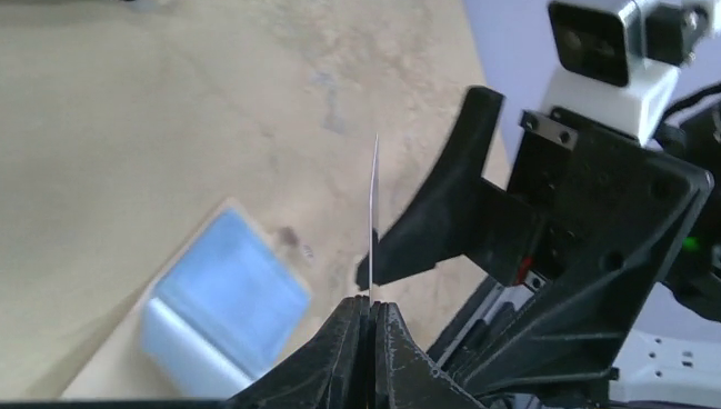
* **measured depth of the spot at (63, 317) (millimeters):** 250
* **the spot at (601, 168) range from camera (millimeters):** 211
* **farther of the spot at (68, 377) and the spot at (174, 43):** spot at (174, 43)
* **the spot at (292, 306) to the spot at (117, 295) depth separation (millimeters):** 81
